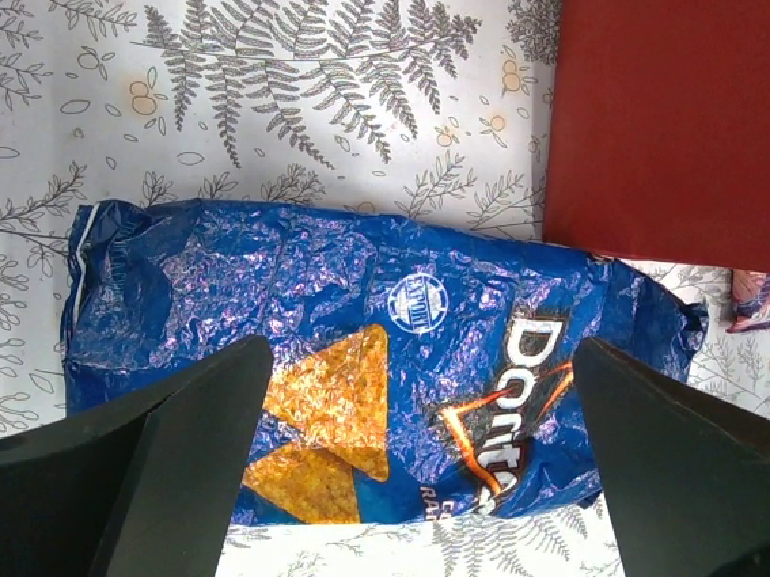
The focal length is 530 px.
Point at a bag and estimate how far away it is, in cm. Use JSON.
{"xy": [423, 402], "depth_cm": 25.9}
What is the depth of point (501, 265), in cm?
25.8
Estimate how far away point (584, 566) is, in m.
0.376
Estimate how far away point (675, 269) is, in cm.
36.5
